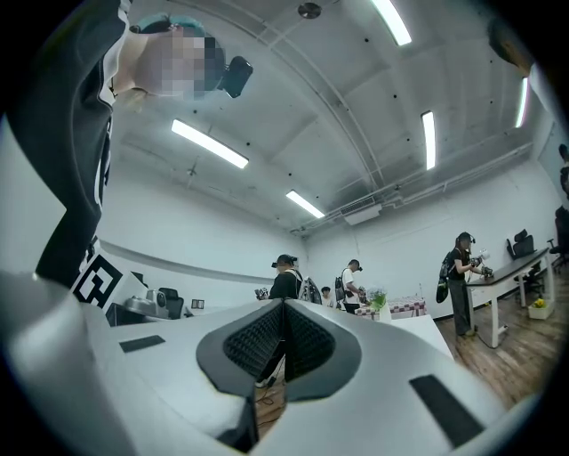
Q1. Taking depth into account, what's the distance between the spot at (x=229, y=154) and the flowers @ (x=380, y=299) in feet? Digits only.
A1. 7.7

Q2. Taking depth into account, what's the distance between the spot at (x=220, y=175) and the spot at (x=374, y=247) in feet? Digits only.
A2. 14.1

Q3. Taking depth into account, what's the distance between the spot at (x=180, y=285) and the spot at (x=327, y=250) in feet? Digits only.
A3. 13.5

Q4. Taking depth into account, what's the distance between the spot at (x=247, y=207) and the spot at (x=190, y=230) in feet? Digits only.
A4. 5.1

